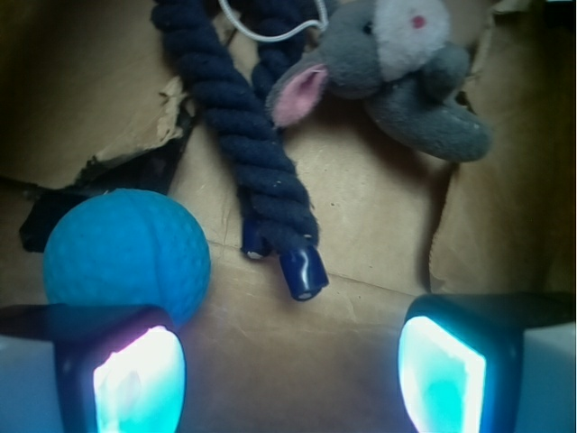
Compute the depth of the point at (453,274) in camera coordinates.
0.113 m

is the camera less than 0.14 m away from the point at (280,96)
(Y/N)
Y

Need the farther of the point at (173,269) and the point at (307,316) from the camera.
the point at (307,316)

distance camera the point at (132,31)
0.114 m

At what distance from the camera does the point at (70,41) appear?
0.112 m

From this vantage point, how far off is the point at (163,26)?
0.095 m

